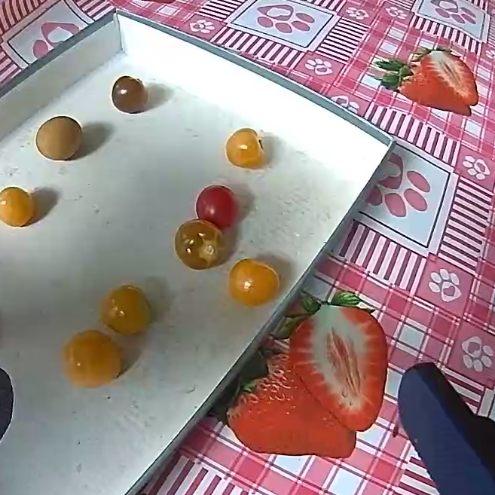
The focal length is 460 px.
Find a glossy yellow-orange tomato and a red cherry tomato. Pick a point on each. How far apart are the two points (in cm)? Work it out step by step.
Glossy yellow-orange tomato: pixel (251, 281), depth ≈ 20.3 cm
Red cherry tomato: pixel (217, 203), depth ≈ 22.5 cm
Offset across the image ≈ 3.9 cm
Depth offset = 22.5 - 20.3 = 2.2 cm
Total distance = √(offset across the image² + depth offset²) = √(3.9² + 2.2²) = 4.5 cm
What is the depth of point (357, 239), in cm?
23.6
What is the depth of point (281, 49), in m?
0.319
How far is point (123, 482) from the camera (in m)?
0.175
